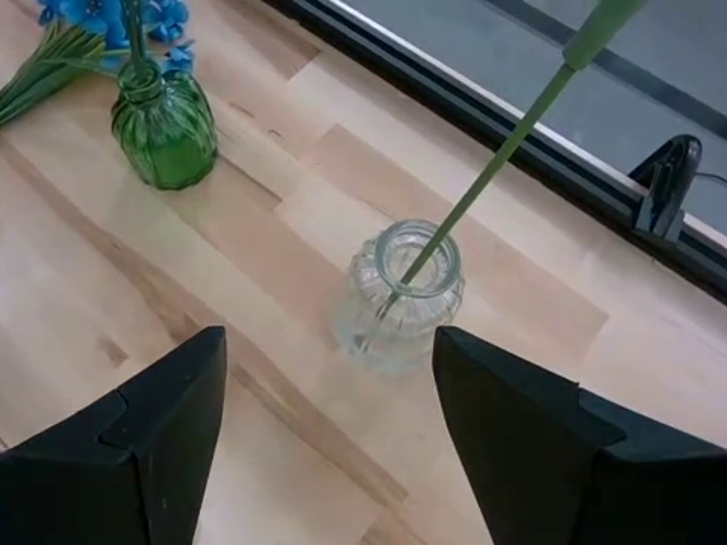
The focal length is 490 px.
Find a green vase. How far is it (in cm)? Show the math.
Position in the image: (162, 111)
Opposite edges: (164, 74), (164, 188)
Size in pixels = 188 - 74 = 114 px
True size ≈ 7.5 cm
Distance = focal length · true size / size in pixels = 490 · 7.5 / 114 = 32.2 cm
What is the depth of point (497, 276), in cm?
31.5
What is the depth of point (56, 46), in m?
0.37
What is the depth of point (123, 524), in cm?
5.5
